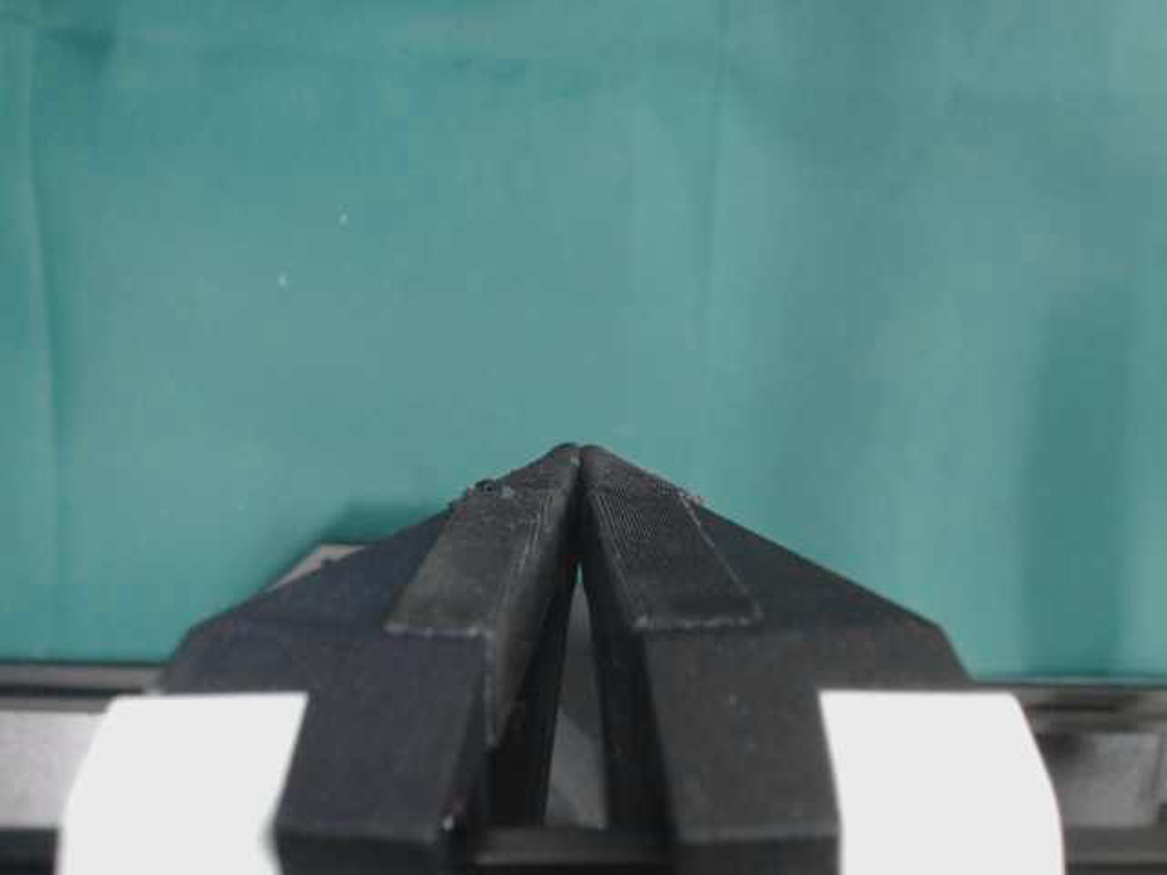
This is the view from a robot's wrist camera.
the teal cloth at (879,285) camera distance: 17.6 in
